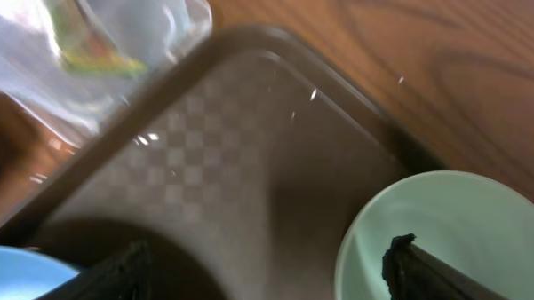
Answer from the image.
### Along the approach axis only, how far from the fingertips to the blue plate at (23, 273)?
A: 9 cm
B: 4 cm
B

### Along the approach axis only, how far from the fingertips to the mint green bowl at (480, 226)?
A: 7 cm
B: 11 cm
A

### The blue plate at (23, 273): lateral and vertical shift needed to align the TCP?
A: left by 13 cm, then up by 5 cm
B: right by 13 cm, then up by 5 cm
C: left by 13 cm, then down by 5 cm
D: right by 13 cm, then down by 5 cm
C

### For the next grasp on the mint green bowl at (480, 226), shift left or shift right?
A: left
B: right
B

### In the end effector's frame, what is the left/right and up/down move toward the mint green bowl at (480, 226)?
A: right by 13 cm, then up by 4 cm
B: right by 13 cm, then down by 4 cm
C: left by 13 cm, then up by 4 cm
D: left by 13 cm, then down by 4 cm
B

